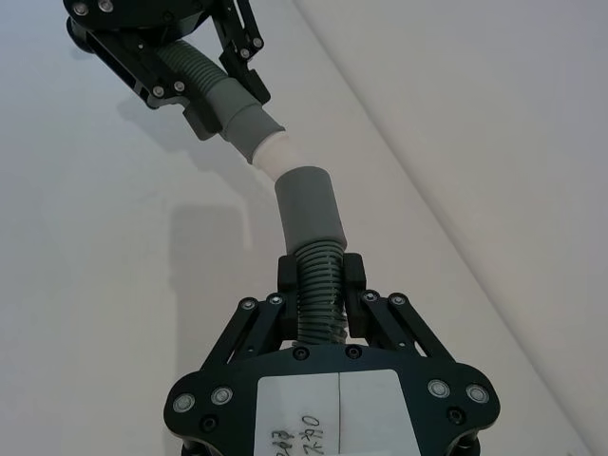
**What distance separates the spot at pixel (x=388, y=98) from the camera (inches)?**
About 16.8in.

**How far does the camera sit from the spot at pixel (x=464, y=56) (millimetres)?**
About 380mm.

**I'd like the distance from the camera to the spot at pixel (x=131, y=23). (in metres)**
About 0.150m.

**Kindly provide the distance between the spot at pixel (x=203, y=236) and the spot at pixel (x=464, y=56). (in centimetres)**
About 32.1cm.

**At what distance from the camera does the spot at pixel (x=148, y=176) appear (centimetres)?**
About 25.9cm.

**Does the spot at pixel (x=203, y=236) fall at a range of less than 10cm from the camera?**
No.

